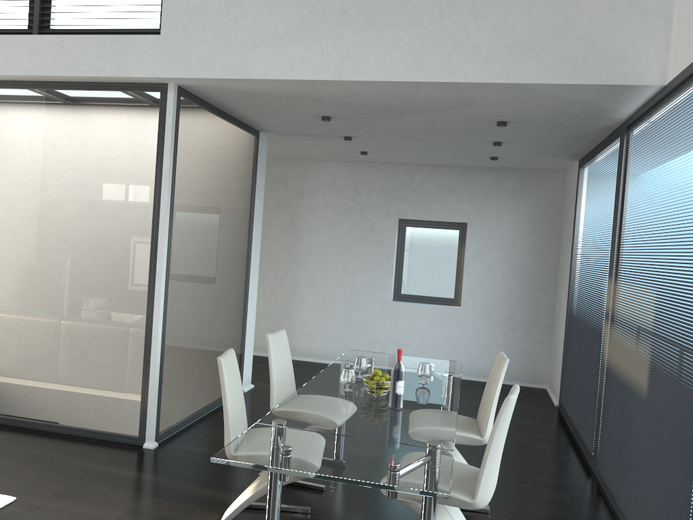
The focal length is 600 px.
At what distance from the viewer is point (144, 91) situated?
14.6 ft

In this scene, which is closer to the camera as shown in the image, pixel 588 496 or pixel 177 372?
pixel 588 496

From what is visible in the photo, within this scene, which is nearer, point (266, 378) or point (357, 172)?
point (266, 378)

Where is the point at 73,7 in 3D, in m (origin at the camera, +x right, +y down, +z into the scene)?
(-2.08, -1.93, 4.58)

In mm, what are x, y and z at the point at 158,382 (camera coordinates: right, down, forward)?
(-1412, 923, 4511)

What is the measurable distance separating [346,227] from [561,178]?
2.77m

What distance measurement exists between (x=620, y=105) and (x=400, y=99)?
4.96ft

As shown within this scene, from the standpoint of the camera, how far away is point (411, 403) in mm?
3424

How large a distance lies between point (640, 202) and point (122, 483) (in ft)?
12.6

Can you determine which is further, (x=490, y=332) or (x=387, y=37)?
(x=490, y=332)

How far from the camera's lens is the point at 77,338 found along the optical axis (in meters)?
4.60

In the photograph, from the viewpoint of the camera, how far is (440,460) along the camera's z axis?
8.31 ft

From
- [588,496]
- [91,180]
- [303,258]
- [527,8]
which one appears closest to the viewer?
[527,8]

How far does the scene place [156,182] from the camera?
4.44 meters

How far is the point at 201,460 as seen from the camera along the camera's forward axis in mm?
4286

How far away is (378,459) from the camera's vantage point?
2.50 m

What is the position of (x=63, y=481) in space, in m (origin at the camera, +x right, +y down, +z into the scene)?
(-1.78, 1.39, 3.77)

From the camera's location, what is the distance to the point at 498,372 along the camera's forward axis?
12.6 feet

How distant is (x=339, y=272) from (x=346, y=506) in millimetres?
4506

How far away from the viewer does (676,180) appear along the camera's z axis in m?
3.34

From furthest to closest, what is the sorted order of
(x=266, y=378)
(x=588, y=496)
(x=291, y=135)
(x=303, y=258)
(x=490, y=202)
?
(x=303, y=258) > (x=490, y=202) > (x=266, y=378) > (x=291, y=135) > (x=588, y=496)

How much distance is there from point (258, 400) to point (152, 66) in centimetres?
330

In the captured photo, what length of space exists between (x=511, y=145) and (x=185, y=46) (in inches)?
128
